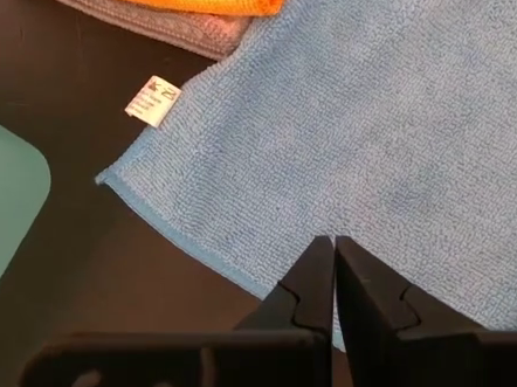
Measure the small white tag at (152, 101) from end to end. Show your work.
Actual span ≈ 2.2 cm
Endpoints: (140, 119), (167, 81)
Apparent span = √((167 - 140)² + (119 - 81)²) = 47 px
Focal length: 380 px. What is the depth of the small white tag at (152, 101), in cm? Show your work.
Distance = focal length · actual span / apparent span = 380 · 2.2 / 47 = 17.8 cm
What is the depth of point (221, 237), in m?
0.171
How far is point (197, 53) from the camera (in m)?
0.178
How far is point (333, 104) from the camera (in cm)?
17.0
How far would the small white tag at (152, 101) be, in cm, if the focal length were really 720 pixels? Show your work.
Distance = focal length · actual span / apparent span = 720 · 2.2 / 47 = 33.7 cm
